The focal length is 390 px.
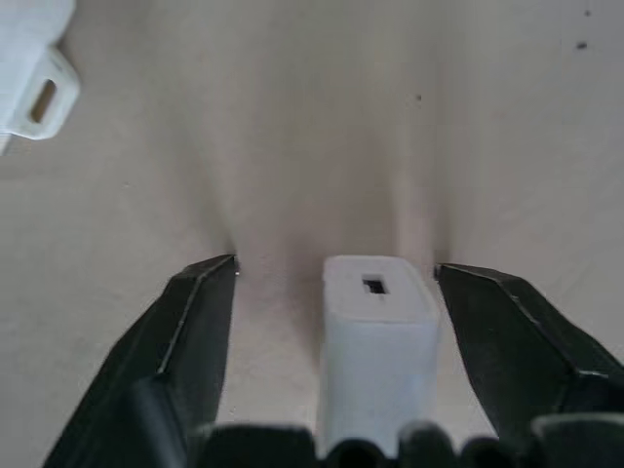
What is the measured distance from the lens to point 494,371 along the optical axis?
7.9 cm

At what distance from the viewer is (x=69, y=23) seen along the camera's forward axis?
0.279 feet

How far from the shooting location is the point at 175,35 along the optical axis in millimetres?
88

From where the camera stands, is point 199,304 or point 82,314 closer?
point 199,304

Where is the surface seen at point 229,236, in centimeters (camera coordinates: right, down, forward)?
(-2.1, 0.1, 10.4)

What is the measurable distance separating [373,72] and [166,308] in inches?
2.72

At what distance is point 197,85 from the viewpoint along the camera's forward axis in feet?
0.300

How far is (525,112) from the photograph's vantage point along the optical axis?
93 millimetres

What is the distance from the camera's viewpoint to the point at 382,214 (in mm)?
102

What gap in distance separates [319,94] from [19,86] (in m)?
0.067

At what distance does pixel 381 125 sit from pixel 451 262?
0.139 feet

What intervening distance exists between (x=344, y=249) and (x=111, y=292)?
0.223 ft

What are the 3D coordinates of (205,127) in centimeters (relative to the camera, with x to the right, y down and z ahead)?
(-2.5, -2.6, 9.5)

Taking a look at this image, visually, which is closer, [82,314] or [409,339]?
[409,339]

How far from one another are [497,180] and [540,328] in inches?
1.76

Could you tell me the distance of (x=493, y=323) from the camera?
8.0 cm

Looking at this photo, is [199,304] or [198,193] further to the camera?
[198,193]

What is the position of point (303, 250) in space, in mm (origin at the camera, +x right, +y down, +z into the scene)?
(-1, 5, 106)

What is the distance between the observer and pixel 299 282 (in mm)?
109

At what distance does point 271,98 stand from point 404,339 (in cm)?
6.2

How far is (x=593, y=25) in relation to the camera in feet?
0.291
